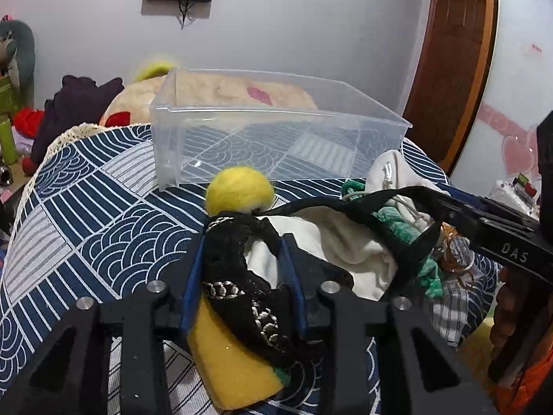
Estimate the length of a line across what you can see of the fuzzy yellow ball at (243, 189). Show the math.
Physical size ≈ 4.6 cm
Edge pixels: (205, 192), (273, 187)
Size in the image = sqrt((273 - 205)^2 + (192 - 187)^2) = 68 px
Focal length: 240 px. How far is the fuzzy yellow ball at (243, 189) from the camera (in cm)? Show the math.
Depth = focal length * physical size / size in the image = 240 * 4.6 / 68 = 16.2 cm
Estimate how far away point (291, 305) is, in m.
0.077
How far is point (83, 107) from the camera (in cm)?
55.4
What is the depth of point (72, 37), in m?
1.029
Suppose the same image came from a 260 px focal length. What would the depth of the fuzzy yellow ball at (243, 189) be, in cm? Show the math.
Depth = focal length * physical size / size in the image = 260 * 4.6 / 68 = 17.6 cm
